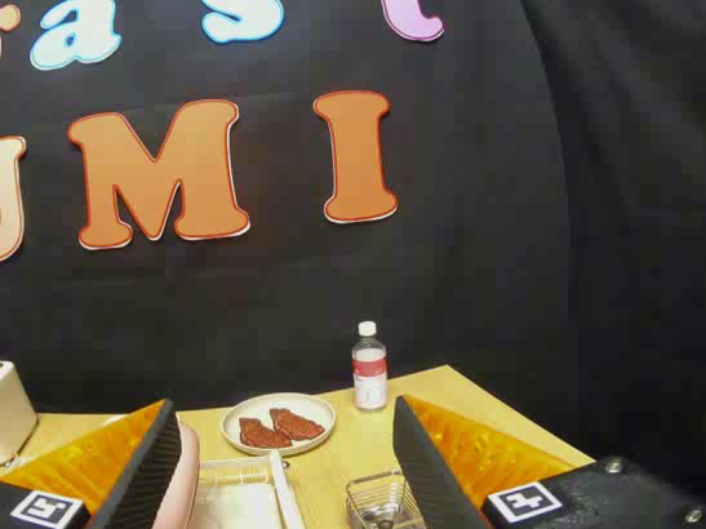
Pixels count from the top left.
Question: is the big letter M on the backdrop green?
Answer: No, it's orange-brown.

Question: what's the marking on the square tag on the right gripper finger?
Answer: black and white marker pattern

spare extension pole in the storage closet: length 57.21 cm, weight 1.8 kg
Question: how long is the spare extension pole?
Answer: 57.21 cm

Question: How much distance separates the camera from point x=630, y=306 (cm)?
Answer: 80.3 cm

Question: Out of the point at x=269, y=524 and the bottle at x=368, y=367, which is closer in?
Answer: the point at x=269, y=524

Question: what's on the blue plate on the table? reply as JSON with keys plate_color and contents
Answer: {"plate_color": "white, not blue", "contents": "two brown steak-like pieces"}

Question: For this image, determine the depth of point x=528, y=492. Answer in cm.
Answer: 7.5 cm

